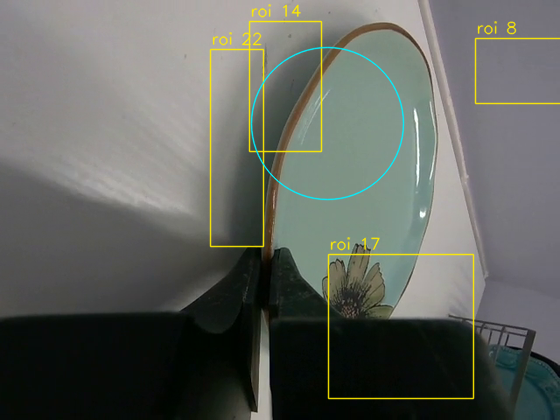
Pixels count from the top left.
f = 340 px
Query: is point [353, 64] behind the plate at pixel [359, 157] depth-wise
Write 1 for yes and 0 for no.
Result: 0
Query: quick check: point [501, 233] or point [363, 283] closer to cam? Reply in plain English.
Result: The nearer one is point [363, 283].
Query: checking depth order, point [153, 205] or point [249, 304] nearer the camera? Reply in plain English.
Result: Point [249, 304], by the look of it.
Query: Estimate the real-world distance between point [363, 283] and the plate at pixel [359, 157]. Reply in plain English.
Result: 8.6 centimeters
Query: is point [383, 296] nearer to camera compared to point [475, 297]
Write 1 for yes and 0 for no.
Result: 1
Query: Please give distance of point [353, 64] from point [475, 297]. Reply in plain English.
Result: I'd say 73.4 centimeters.
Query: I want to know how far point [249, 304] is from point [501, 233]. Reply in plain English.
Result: I get 66.8 centimeters.
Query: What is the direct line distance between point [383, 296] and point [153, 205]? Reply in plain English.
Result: Roughly 19.3 centimeters in a straight line.
